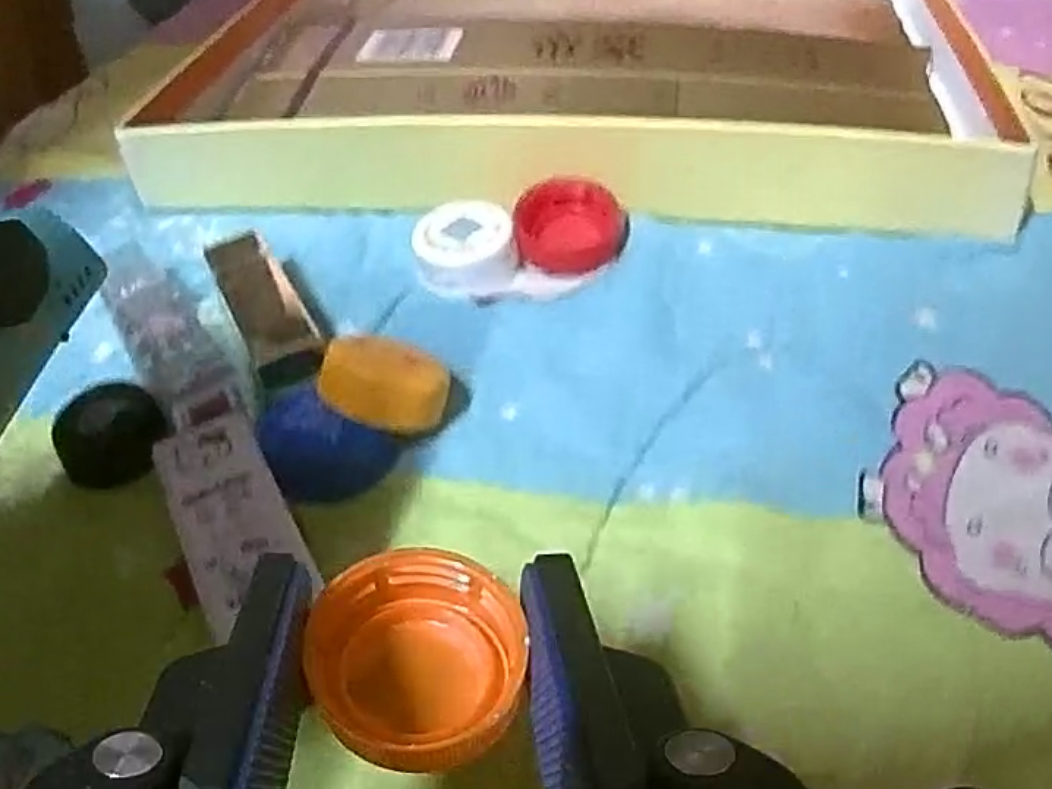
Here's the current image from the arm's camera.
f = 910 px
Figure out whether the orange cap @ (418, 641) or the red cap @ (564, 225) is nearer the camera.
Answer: orange cap
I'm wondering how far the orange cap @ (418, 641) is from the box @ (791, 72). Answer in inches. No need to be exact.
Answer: 11
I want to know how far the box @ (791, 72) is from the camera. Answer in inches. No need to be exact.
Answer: 13
